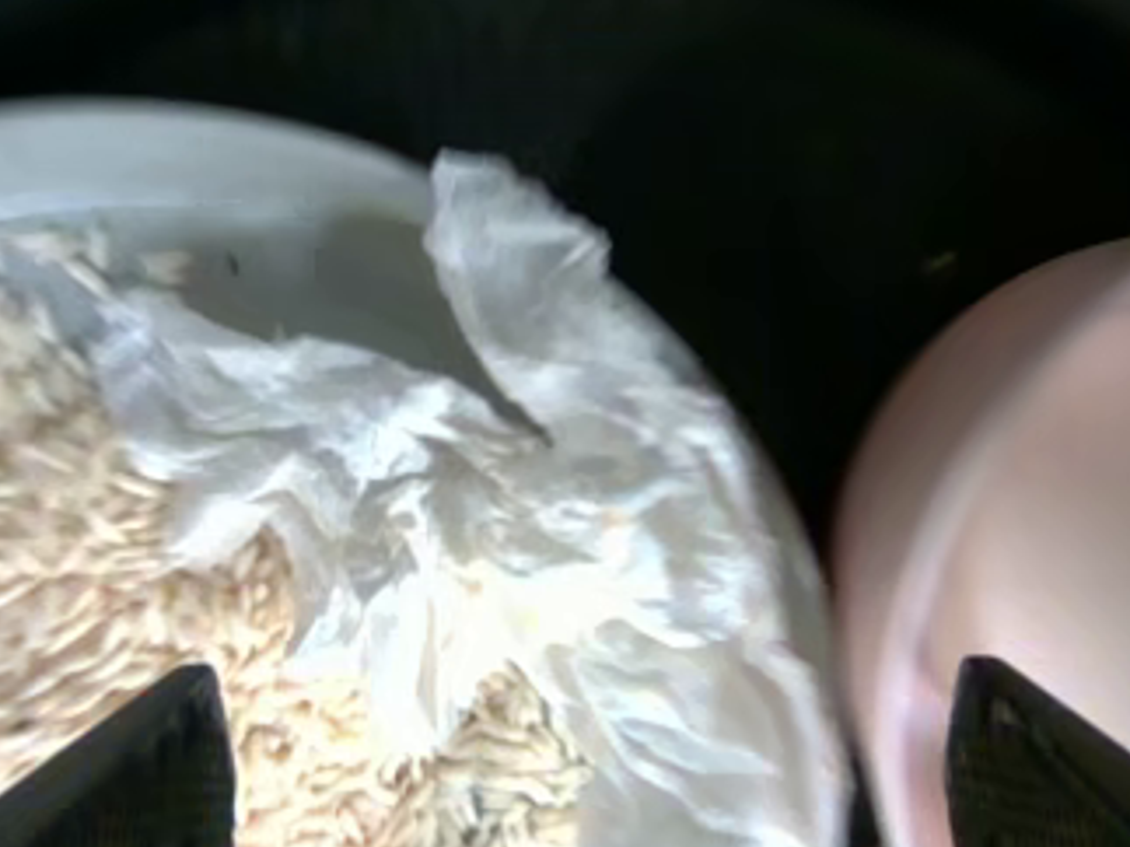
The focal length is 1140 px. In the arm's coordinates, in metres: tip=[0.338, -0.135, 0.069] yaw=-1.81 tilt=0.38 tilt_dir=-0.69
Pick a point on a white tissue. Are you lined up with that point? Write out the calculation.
White tissue: at (505, 544)
Where the gripper would land: (515, 519)
Error right in the picture: about -0.001 m
Error up in the picture: about -0.003 m
Picture right, in the arm's axes = (cos(yaw), sin(yaw)) = (cos(-1.81), sin(-1.81)) = (-0.237, -0.972)
Picture up, in the arm's axes = (-sin(yaw), cos(yaw)) = (0.972, -0.237)
Move = error right * picture right + error up * picture up = -0.001 * (-0.237, -0.972) + (-0.003) * (0.972, -0.237) = (-0.003, 0.002) m
Target = tip + move = (0.338, -0.135) + (-0.003, 0.002) = (0.335, -0.133) m
Distance to move = sqrt((-0.003)^2 + 0.002^2) = 0.004 m
Lined up (within 0.02 m)? 0.004 < 0.02, so yes
